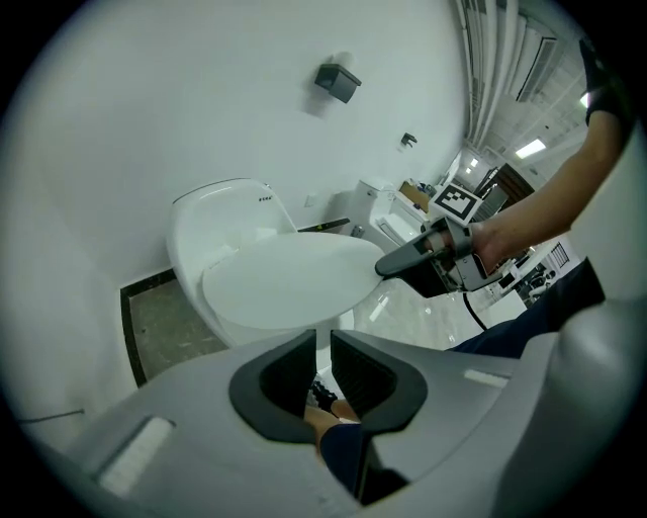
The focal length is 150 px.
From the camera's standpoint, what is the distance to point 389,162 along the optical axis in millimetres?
1352

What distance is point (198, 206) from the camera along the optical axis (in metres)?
0.316

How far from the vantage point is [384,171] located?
1.422 metres

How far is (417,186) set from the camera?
196.3 cm

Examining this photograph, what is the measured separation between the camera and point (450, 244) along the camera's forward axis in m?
0.178

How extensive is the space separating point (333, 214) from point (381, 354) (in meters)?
1.411

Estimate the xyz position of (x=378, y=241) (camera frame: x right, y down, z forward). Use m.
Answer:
(0.412, -0.113, 1.073)

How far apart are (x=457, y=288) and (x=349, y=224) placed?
1111 millimetres

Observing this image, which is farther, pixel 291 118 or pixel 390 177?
pixel 390 177

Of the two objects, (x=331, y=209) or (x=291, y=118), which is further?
(x=331, y=209)

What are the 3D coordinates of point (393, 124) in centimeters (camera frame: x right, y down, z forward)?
(59.1, -109.0, 95.6)

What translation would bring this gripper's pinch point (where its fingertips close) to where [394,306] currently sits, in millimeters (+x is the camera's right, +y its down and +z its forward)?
(582, 348, 1029)

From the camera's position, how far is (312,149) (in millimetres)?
745

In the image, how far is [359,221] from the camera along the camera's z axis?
1104 mm

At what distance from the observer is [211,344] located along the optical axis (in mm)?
574

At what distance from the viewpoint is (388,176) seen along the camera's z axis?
1561 millimetres

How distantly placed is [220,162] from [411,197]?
90.16 inches

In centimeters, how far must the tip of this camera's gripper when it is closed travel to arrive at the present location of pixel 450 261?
20.5

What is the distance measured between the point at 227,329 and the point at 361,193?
106.5cm

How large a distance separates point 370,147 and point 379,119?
22.0 centimetres

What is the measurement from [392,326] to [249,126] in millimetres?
1425

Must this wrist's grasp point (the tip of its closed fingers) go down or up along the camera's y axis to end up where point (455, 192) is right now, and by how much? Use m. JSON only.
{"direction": "up", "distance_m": 0.152}

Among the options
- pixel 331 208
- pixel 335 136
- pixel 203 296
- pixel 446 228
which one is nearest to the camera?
pixel 446 228

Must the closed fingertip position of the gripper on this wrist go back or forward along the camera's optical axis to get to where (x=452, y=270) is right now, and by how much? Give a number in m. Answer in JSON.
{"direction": "forward", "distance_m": 0.067}

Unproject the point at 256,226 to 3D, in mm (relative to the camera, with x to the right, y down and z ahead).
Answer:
(-233, -109, 510)

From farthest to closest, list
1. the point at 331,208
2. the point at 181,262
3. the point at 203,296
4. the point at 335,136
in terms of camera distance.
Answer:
the point at 331,208 → the point at 335,136 → the point at 203,296 → the point at 181,262

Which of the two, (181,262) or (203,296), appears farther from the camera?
(203,296)
